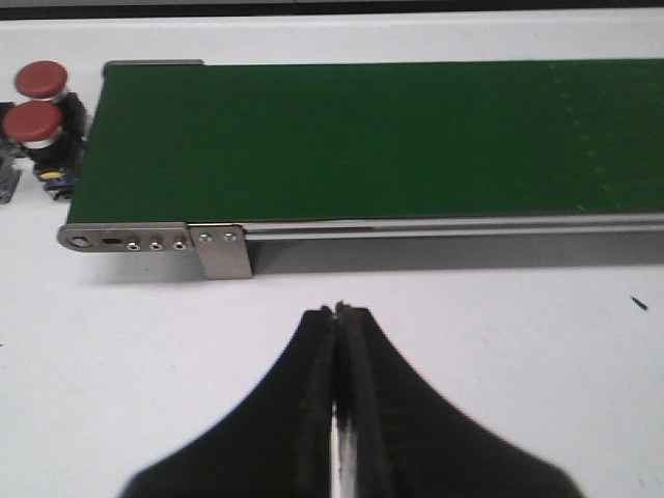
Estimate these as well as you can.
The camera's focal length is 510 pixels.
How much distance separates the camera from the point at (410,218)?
Roughly 331 mm from the viewpoint.
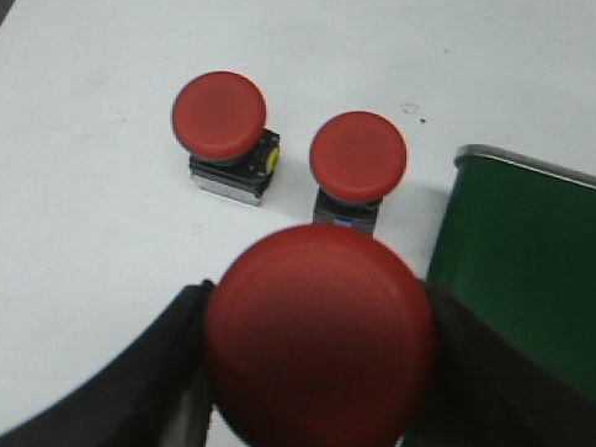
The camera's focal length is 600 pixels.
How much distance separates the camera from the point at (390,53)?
Roughly 326 mm from the viewpoint.
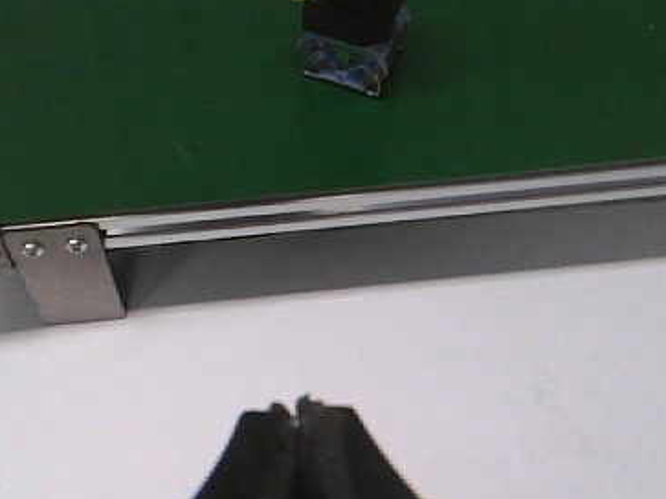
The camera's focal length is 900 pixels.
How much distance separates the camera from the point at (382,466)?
Roughly 100 mm from the viewpoint.
